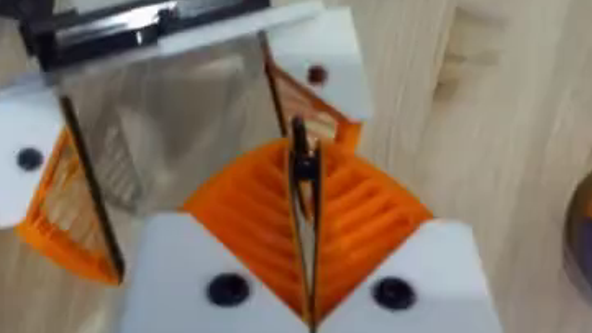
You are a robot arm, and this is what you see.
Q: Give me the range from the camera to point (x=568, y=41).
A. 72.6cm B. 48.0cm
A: B. 48.0cm
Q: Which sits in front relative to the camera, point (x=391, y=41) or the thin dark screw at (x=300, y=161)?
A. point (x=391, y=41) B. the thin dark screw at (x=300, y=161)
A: B. the thin dark screw at (x=300, y=161)
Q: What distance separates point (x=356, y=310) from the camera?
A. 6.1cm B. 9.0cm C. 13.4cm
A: C. 13.4cm
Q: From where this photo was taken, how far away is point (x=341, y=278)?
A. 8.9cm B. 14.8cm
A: B. 14.8cm
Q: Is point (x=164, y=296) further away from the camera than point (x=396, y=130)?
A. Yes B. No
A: B. No
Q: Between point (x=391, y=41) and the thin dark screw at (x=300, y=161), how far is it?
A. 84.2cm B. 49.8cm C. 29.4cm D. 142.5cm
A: C. 29.4cm
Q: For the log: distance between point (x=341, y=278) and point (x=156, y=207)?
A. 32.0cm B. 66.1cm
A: A. 32.0cm
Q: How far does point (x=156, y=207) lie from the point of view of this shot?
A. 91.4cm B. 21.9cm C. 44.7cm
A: C. 44.7cm
